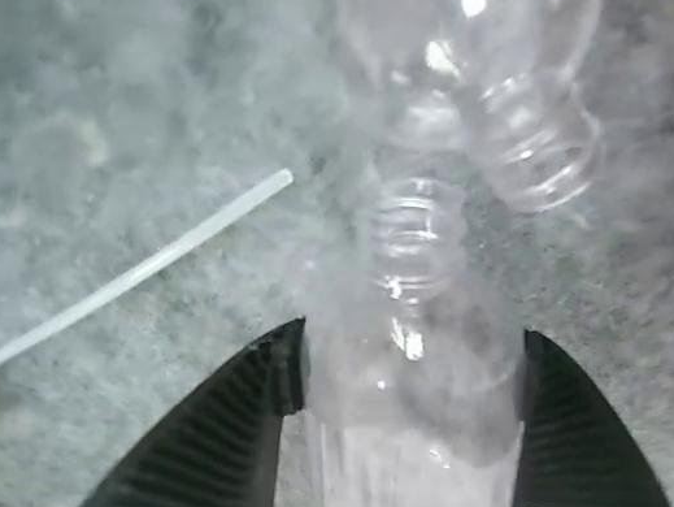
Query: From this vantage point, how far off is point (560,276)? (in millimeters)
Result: Close to 132 mm.
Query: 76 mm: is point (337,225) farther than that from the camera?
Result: Yep
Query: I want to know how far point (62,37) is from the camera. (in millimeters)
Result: Maybe 115 mm.
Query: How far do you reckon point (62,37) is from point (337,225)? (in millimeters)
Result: Straight line: 65 mm.
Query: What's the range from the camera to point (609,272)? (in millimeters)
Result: Roughly 131 mm from the viewpoint.
